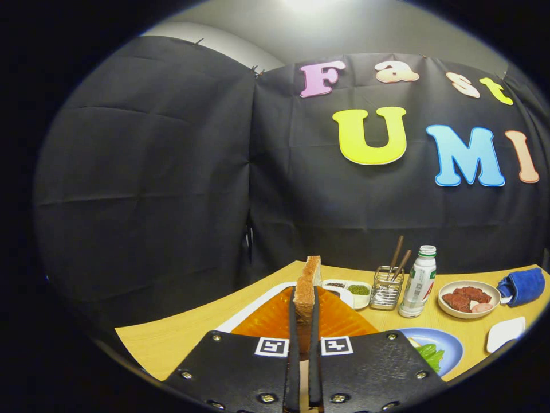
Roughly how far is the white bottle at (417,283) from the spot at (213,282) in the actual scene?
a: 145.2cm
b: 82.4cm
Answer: b
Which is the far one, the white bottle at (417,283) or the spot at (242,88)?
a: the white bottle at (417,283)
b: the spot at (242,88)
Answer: b
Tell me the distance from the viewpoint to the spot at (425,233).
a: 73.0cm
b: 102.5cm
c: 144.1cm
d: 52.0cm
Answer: d
